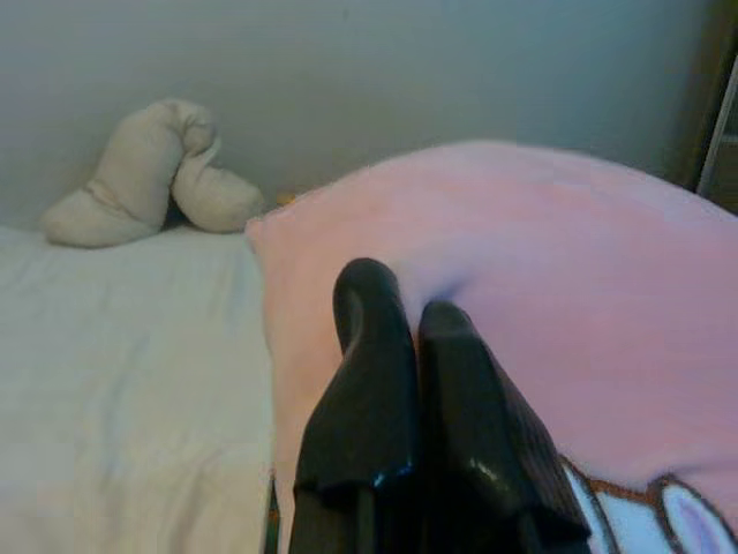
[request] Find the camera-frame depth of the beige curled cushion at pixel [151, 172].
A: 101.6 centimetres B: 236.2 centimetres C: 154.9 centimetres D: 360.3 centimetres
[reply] A
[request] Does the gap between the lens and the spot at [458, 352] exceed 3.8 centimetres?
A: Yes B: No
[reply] A
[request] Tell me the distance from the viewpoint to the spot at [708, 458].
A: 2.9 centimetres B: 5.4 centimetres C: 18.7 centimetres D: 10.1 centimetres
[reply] D
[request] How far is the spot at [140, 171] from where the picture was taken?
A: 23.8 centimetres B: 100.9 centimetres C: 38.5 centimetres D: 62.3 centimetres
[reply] B
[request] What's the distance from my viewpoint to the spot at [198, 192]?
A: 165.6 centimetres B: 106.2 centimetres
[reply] B
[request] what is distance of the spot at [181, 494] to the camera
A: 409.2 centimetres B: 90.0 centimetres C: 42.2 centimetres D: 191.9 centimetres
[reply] C
